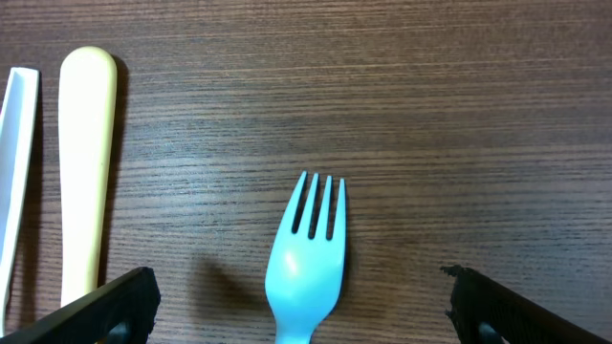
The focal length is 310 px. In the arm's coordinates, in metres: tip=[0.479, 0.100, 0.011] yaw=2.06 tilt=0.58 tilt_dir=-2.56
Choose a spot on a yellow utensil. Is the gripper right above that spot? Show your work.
Yellow utensil: pixel (88, 73)
Where the gripper would land: (305, 274)
Gap right in the image ~ -0.088 m
Gap up in the image ~ 0.075 m
Image right, in the arm's axes = (cos(yaw), sin(yaw)) = (cos(2.06), sin(2.06)) = (-0.470, 0.883)
Image up, in the arm's axes = (-sin(yaw), cos(yaw)) = (-0.883, -0.470)
Move = gap right * image right + gap up * image up = -0.088 * (-0.470, 0.883) + 0.075 * (-0.883, -0.470) = (-0.025, -0.113) m
Goal = tip + move = (0.479, 0.100) + (-0.025, -0.113) = (0.454, -0.013) m
Distance to move = sqrt((-0.025)**2 + (-0.113)**2) = 0.116 m
Lined up (within 0.02 m)? 0.116 >= 0.02, so no
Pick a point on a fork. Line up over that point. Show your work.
Fork: pixel (307, 259)
Where the gripper would land: (305, 274)
Gap right in the image ~ 0.001 m
Gap up in the image ~ 0.005 m
Image right, in the arm's axes = (cos(yaw), sin(yaw)) = (cos(2.06), sin(2.06)) = (-0.470, 0.883)
Image up, in the arm's axes = (-sin(yaw), cos(yaw)) = (-0.883, -0.470)
Move = gap right * image right + gap up * image up = 0.001 * (-0.470, 0.883) + 0.005 * (-0.883, -0.470) = (-0.005, -0.001) m
Goal = tip + move = (0.479, 0.100) + (-0.005, -0.001) = (0.474, 0.099) m
Distance to move = sqrt((-0.005)**2 + (-0.001)**2) = 0.005 m
Lined up to begin with (within 0.02 m)? 0.005 < 0.02, so yes
